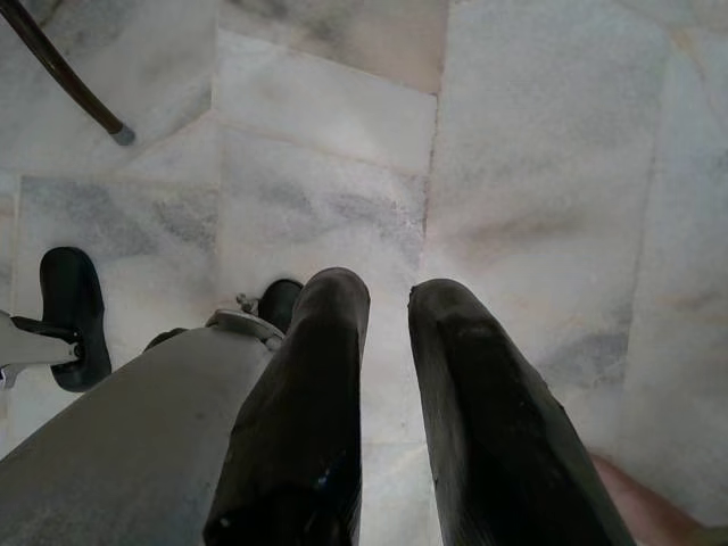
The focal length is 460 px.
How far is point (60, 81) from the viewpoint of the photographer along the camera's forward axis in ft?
1.65

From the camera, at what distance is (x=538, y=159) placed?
65.7 cm

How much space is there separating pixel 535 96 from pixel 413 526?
65.1 centimetres

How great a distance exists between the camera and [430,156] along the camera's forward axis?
0.65m

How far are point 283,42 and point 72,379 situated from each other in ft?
1.73

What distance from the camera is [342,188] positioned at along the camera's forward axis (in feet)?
2.10

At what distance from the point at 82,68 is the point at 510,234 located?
626mm

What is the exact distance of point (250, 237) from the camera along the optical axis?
0.64 m

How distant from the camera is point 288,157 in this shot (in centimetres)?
63.3

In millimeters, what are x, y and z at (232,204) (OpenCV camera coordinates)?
(-175, -85, 632)

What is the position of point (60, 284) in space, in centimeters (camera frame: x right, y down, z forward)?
(-39.2, 2.5, 60.3)

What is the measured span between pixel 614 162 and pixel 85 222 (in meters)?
0.75

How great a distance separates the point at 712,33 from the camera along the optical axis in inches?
26.07

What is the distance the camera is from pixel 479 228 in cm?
65.7

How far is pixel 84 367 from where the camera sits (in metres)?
0.60

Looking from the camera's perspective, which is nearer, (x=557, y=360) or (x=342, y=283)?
(x=342, y=283)

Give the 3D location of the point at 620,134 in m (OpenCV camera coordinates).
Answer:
(0.378, -0.190, 0.664)

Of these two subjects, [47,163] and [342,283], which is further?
[47,163]

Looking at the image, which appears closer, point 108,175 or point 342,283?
point 342,283

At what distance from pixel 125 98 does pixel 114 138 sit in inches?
2.18

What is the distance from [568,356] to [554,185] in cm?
25.1
